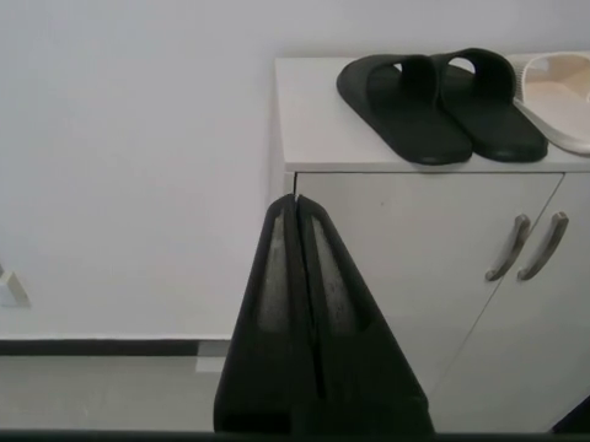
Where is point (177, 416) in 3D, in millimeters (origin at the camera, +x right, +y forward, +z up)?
(-277, 918, -462)

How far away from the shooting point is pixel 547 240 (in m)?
0.448

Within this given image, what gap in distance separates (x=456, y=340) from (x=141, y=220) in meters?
0.564

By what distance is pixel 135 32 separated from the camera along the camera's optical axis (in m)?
0.540

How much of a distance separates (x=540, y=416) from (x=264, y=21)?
83.8 cm

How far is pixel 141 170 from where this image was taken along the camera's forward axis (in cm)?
67.2

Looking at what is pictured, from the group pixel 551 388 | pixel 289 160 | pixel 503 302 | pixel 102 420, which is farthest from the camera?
pixel 102 420

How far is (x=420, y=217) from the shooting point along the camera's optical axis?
40.9cm

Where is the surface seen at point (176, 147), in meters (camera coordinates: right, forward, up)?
(-0.197, 0.654, 0.121)

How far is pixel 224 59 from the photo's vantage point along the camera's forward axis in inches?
22.73

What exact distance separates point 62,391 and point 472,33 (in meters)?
1.114

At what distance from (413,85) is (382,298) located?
0.245 metres

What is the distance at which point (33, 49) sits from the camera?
53.6 cm

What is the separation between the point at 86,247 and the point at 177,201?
0.736 feet

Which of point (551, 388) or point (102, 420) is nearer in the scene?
point (551, 388)

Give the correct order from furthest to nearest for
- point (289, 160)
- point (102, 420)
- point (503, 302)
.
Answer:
point (102, 420), point (503, 302), point (289, 160)

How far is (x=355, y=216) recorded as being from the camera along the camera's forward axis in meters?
0.397

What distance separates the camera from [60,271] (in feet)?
2.639

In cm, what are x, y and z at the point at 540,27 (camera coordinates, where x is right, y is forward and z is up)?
(35.2, 60.9, 27.9)

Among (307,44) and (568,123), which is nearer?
(568,123)

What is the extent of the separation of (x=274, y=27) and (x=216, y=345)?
2.483ft

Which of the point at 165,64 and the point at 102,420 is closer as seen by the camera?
the point at 165,64

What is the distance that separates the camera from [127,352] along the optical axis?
3.241 feet
